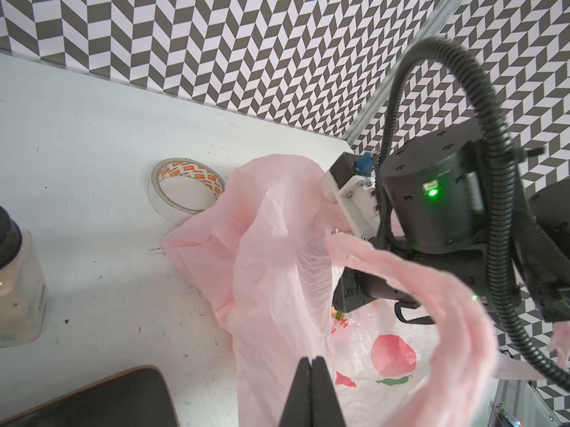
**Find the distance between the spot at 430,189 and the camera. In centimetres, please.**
13 cm.

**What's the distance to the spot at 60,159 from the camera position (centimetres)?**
28 cm.

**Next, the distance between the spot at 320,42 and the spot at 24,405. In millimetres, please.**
628 mm.

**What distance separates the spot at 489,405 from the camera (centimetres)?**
38 cm.

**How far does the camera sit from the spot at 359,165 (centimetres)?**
24 cm.

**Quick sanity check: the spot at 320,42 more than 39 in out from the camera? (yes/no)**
No.

